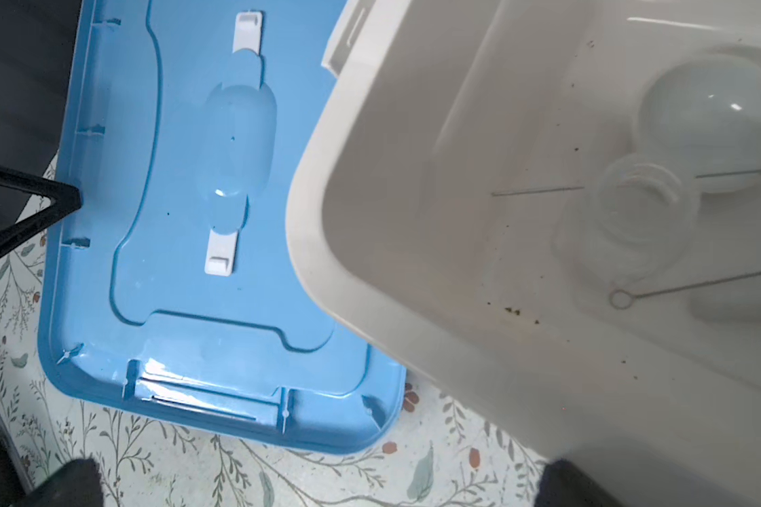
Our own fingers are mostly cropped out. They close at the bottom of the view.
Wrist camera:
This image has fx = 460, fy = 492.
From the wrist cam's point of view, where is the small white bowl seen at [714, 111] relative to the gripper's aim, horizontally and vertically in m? Right: 0.199 m; up: 0.033 m.
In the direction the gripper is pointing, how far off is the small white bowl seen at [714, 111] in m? 0.162 m.
